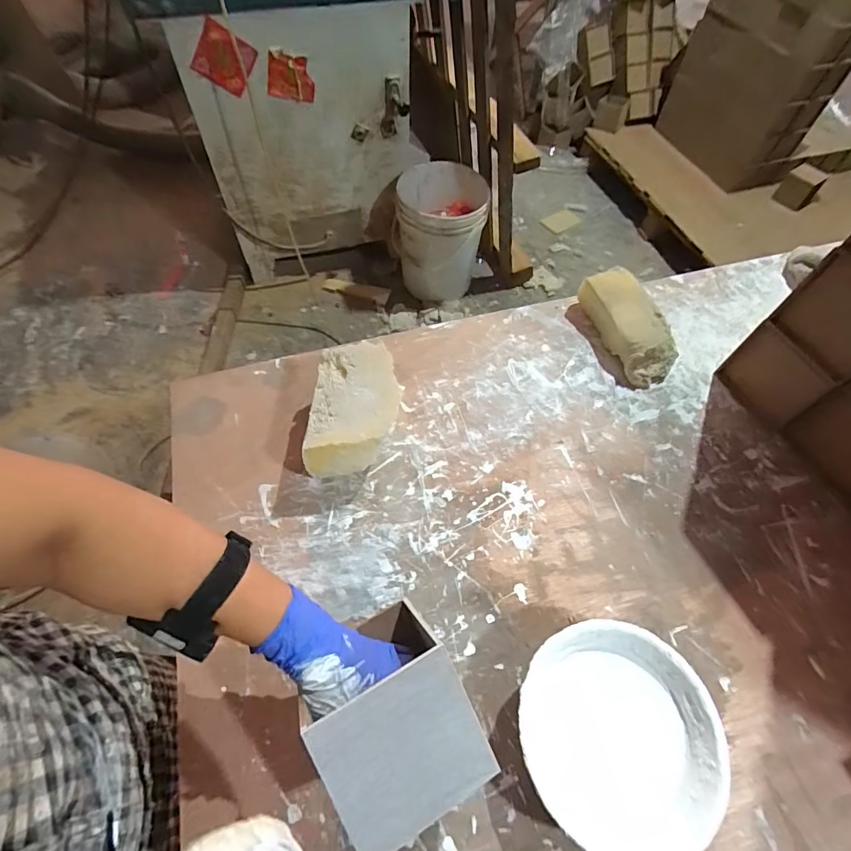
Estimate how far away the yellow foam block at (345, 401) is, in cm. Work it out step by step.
Endpoints: (368, 341), (341, 476)
Actual size ~ 16.8 cm
Size in pixels = sqrt((368 - 341)**2 + (476 - 341)**2) = 138 px
Focal length ~ 460 px
Depth = focal length * actual size / size in pixels = 460 * 16.8 / 138 = 56.0 cm
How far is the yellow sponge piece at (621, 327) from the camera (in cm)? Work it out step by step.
Endpoints: (594, 274), (663, 380)
Actual size ~ 18.4 cm
Size in pixels = sqrt((663 - 594)**2 + (380 - 274)**2) = 126 px
Depth = focal length * actual size / size in pixels = 460 * 18.4 / 126 = 67.2 cm
